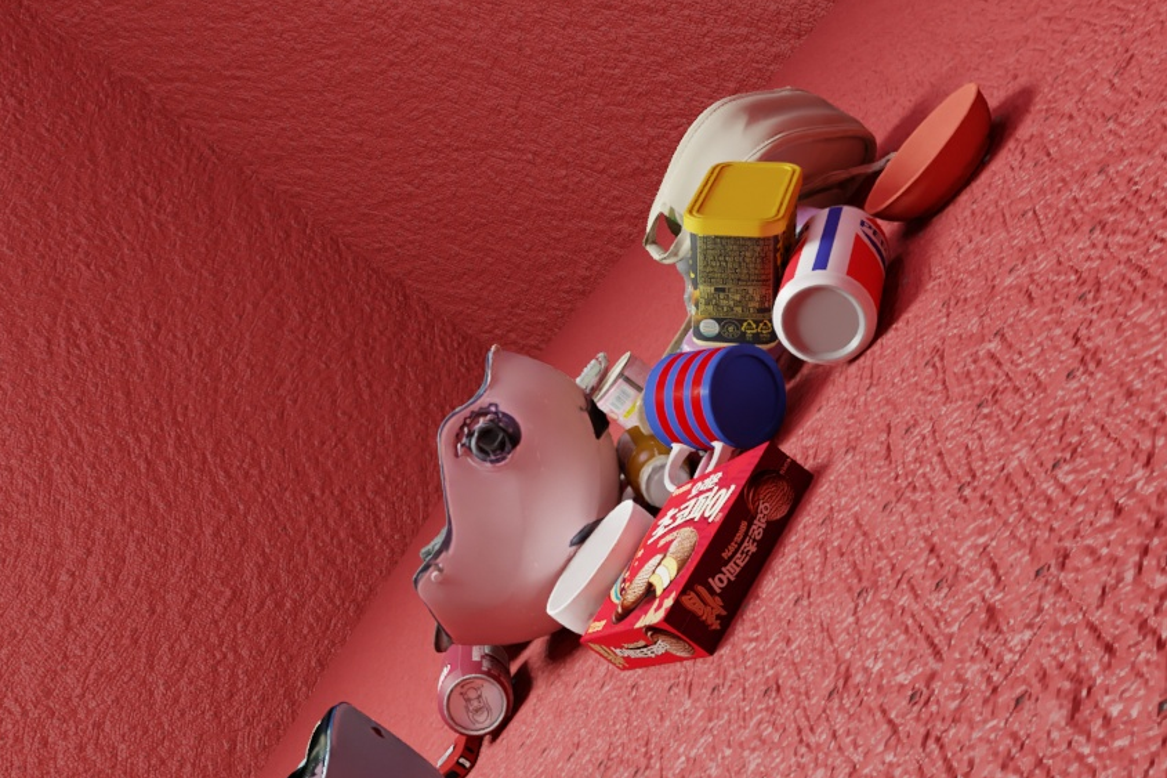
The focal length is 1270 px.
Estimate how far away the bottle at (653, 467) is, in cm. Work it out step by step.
Opposite edges: (616, 444), (692, 476)
True span ≈ 6.9 cm
Apparent span = √((692 − 616)² + (476 − 444)²) = 82 px
Depth = focal length × true span ÷ apparent span = 1270 × 6.9 ÷ 82 = 106.9 cm
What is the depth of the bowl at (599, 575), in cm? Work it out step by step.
Opposite edges: (636, 503), (558, 623)
True span ≈ 10.6 cm
Apparent span = √((636 − 558)² + (623 − 503)²) = 143 px
Depth = focal length × true span ÷ apparent span = 1270 × 10.6 ÷ 143 = 94.1 cm
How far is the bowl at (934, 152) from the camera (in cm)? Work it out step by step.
Opposite edges: (982, 93), (872, 216)
True span ≈ 12.3 cm
Apparent span = √((982 − 872)² + (216 − 93)²) = 165 px
Depth = focal length × true span ÷ apparent span = 1270 × 12.3 ÷ 165 = 94.7 cm
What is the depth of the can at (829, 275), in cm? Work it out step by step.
Opposite edges: (844, 206), (816, 363)
True span ≈ 11.4 cm
Apparent span = √((844 − 816)² + (363 − 206)²) = 159 px
Depth = focal length × true span ÷ apparent span = 1270 × 11.4 ÷ 159 = 91.1 cm
